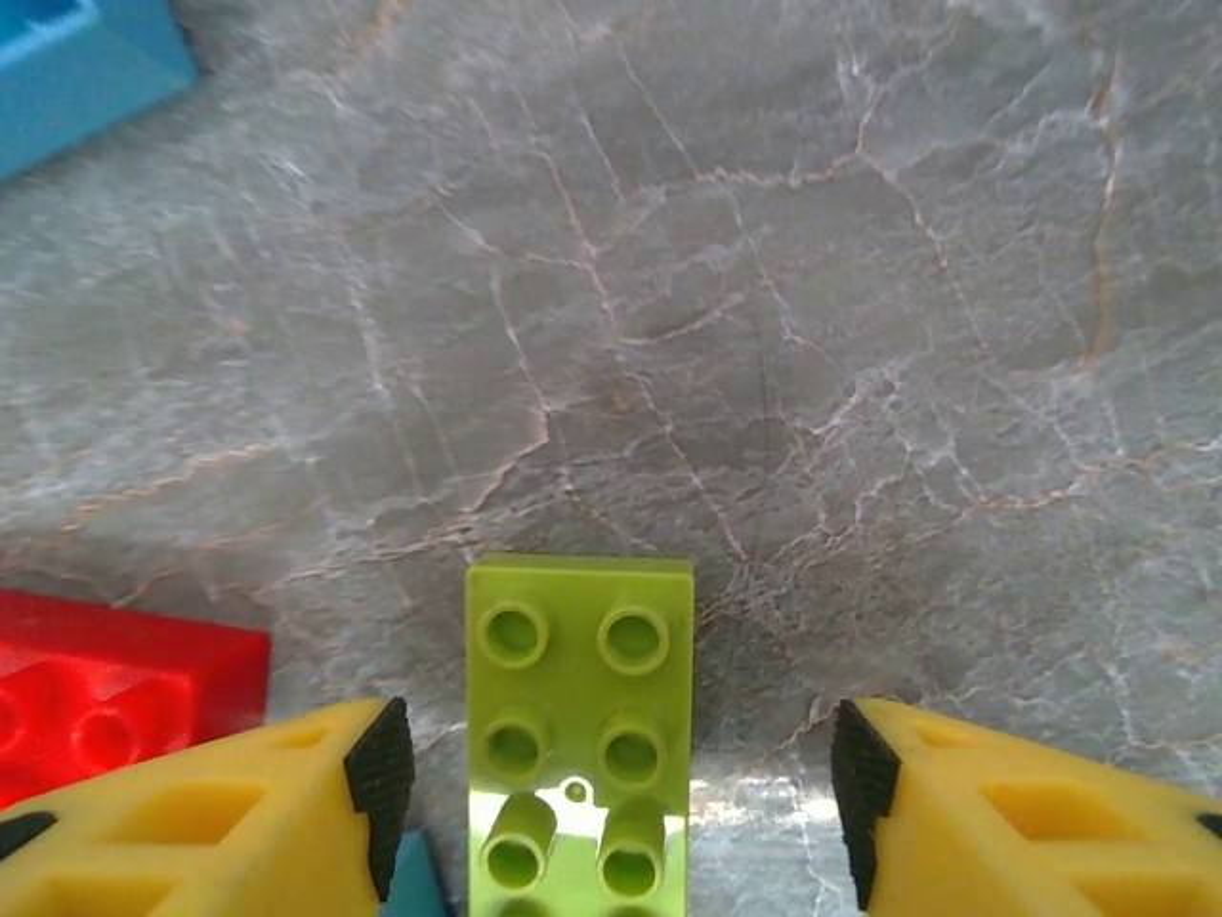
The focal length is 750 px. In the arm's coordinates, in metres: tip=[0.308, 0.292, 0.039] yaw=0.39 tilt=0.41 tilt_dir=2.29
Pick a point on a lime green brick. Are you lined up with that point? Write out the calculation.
Lime green brick: at (579, 640)
Where the gripper would land: (626, 719)
Error right in the picture ≈ -0.007 m
Error up in the picture ≈ 0.010 m
Picture right, in the arm's axes = (cos(yaw), sin(yaw)) = (cos(0.39), sin(0.39)) = (0.925, 0.380)
Picture up, in the arm's axes = (-sin(yaw), cos(yaw)) = (-0.380, 0.925)
Move = error right · picture right + error up · picture up = -0.007 · (0.925, 0.380) + 0.010 · (-0.380, 0.925) = (-0.010, 0.007) m
Target = tip + move = (0.308, 0.292) + (-0.010, 0.007) = (0.298, 0.299) m
Length of the move = √((-0.010)² + 0.007²) = 0.012 m
Lined up (within 0.02 m)? 0.012 < 0.02, so yes
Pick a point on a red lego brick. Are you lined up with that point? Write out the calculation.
Red lego brick: at (107, 688)
Where the gripper would land: (626, 719)
Error right in the picture ≈ -0.070 m
Error up in the picture ≈ 0.003 m
Picture right, in the arm's axes = (cos(yaw), sin(yaw)) = (cos(0.39), sin(0.39)) = (0.925, 0.380)
Picture up, in the arm's axes = (-sin(yaw), cos(yaw)) = (-0.380, 0.925)
Move = error right · picture right + error up · picture up = -0.070 · (0.925, 0.380) + 0.003 · (-0.380, 0.925) = (-0.066, -0.024) m
Target = tip + move = (0.308, 0.292) + (-0.066, -0.024) = (0.242, 0.268) m
Length of the move = √((-0.066)² + (-0.024)²) = 0.070 m
Lined up (within 0.02 m)? 0.070 ≥ 0.02, so no
